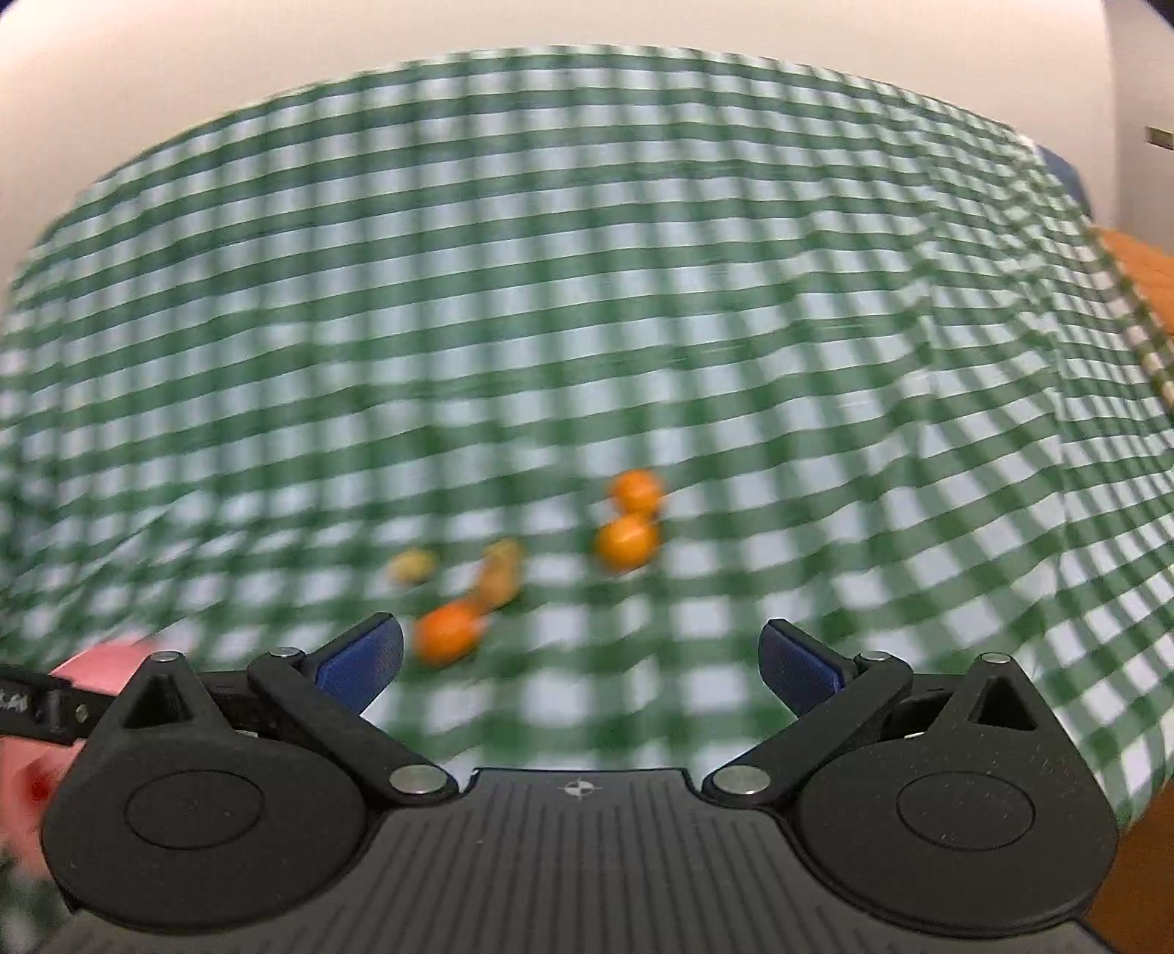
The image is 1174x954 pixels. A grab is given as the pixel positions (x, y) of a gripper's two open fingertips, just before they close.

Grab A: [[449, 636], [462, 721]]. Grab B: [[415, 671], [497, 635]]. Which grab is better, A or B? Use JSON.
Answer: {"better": "B", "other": "finger_hits_object"}

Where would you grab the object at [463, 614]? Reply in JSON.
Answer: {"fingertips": [[400, 655], [504, 627]]}

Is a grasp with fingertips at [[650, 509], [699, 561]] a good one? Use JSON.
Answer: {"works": false, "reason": "misses"}

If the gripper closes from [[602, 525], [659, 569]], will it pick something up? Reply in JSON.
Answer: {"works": true}

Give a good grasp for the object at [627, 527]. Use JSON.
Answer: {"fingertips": [[585, 547], [670, 547]]}

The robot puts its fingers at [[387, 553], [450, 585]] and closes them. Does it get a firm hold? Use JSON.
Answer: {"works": true}

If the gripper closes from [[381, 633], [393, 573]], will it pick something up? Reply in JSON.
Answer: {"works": false, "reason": "finger_hits_object"}

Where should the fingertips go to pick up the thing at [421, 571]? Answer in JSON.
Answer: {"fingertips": [[386, 602], [445, 540]]}

